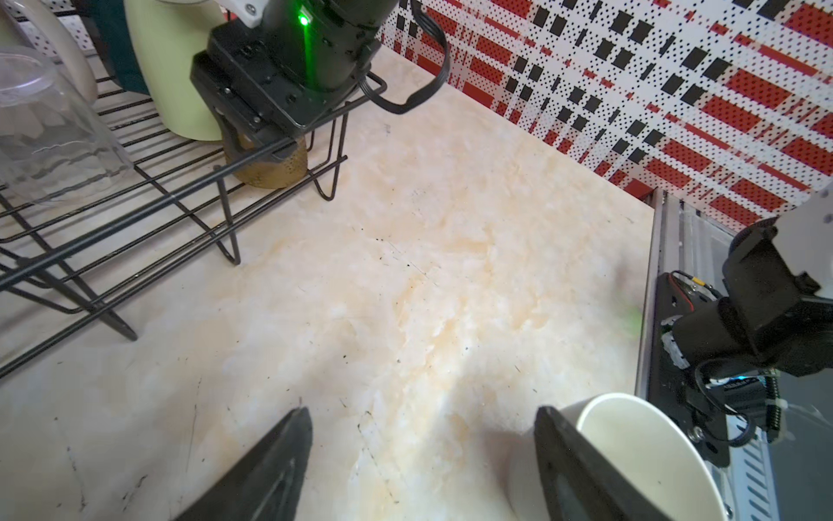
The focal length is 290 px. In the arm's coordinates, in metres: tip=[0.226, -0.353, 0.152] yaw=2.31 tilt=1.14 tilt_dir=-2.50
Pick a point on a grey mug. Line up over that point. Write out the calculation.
Grey mug: at (631, 451)
Going straight down, the gripper lands at: (376, 468)
Gap right in the picture ≈ 0.154 m
Gap up in the picture ≈ 0.004 m
Picture right, in the arm's axes = (cos(yaw), sin(yaw)) = (cos(2.31), sin(2.31)) = (-0.674, 0.739)
Picture up, in the arm's axes = (-sin(yaw), cos(yaw)) = (-0.739, -0.674)
Move = gap right * picture right + gap up * picture up = 0.154 * (-0.674, 0.739) + 0.004 * (-0.739, -0.674) = (-0.107, 0.111) m
Goal = tip + move = (0.226, -0.353) + (-0.107, 0.111) = (0.119, -0.242) m
Distance to move = sqrt((-0.107)^2 + 0.111^2) = 0.154 m
Lined up to begin with (within 0.02 m)? 0.154 >= 0.02, so no
